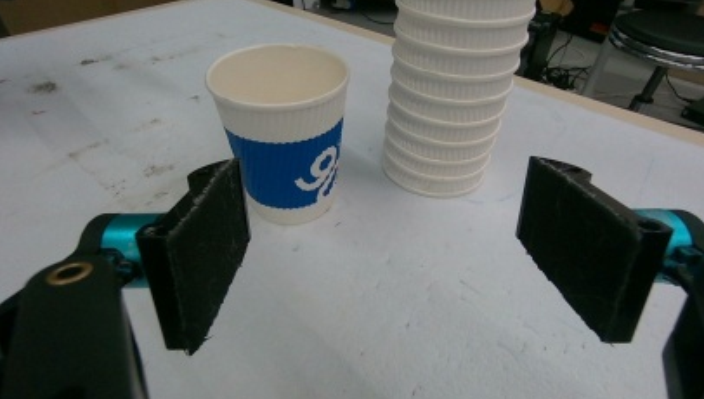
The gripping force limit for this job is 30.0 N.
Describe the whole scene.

Two black gripper fingers with teal parts reach in from the left and right over a pale, scuffed table. A white paper cup with a blue band stands on the table next to a tall white ribbed stack that looks like nested cups. Behind the table there are a dark round stool seat and some cables on the floor.

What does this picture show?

A robot gripper's two black padded fingers are open over a pale tabletop, with a paper cup and a white ribbed stack standing beyond them.

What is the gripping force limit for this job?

The gripping force limit is 30.0 N.

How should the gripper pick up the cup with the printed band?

Close the fingers gently around its sides, since a paper cup can crush easily.

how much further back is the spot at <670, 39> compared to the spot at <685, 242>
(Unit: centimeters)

80.1 centimeters

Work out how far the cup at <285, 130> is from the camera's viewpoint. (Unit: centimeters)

19.2 centimeters

